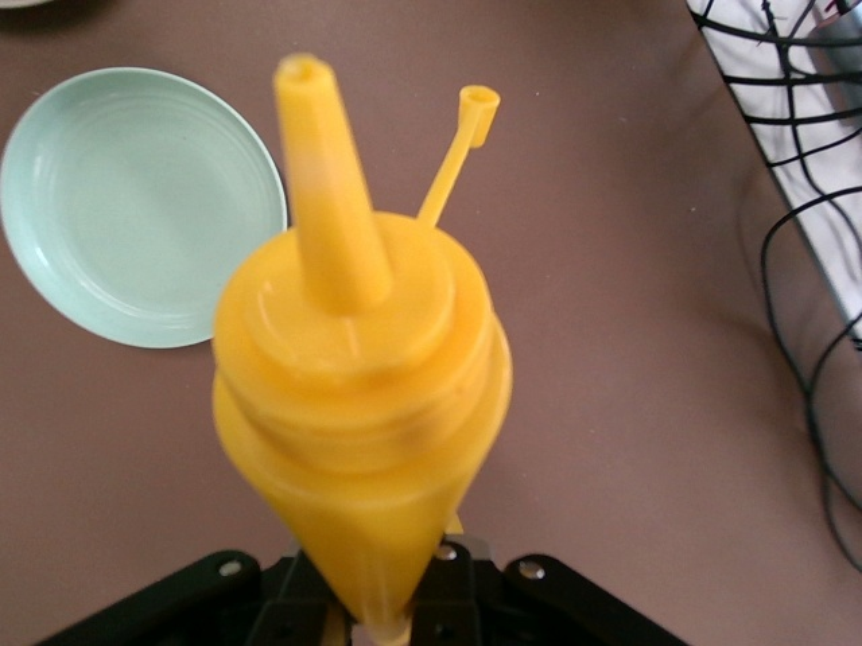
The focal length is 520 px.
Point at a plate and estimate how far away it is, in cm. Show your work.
Position in the image: (142, 189)
Edges: (59, 310), (208, 92)
Apparent size = sqrt((208 - 59)^2 + (310 - 92)^2) = 264 px
Actual size ≈ 19.7 cm
Distance = focal length * actual size / apparent size = 520 * 19.7 / 264 = 38.8 cm
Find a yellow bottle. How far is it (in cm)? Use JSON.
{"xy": [364, 386], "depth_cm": 6.1}
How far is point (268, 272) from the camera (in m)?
0.068
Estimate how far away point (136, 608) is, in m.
0.098
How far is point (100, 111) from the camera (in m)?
0.369
